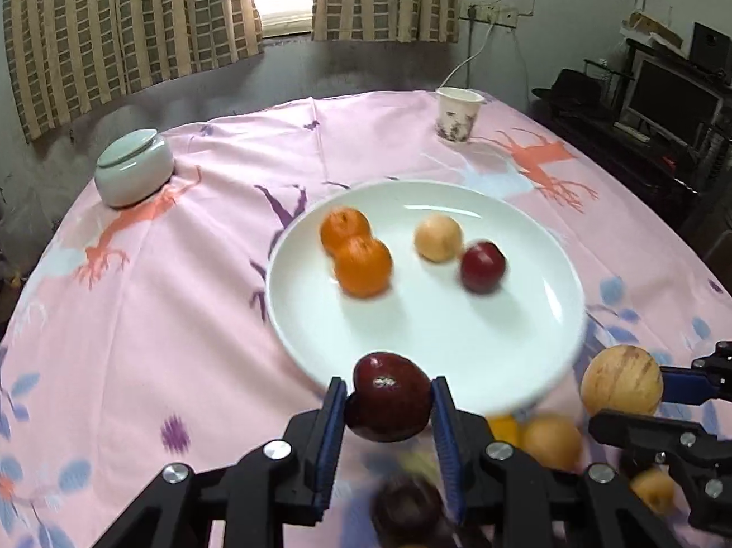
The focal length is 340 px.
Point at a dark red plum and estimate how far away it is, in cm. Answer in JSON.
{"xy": [389, 402], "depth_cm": 10.7}
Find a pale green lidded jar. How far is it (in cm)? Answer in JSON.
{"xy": [133, 167], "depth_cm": 36.4}
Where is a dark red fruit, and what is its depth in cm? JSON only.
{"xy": [483, 267], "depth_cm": 26.6}
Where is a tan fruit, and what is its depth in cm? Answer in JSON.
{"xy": [438, 238], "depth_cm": 28.9}
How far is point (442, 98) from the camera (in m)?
0.439
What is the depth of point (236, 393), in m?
0.223
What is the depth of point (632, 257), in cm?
31.9
